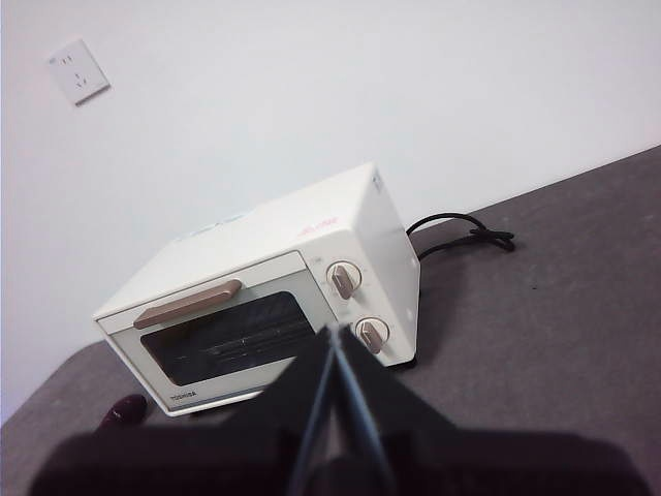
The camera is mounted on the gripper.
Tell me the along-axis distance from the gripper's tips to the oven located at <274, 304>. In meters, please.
Close to 0.351 meters.
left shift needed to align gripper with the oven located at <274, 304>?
yes
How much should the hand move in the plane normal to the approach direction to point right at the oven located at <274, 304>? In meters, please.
You'd move 0.072 meters left and 0.179 meters down.
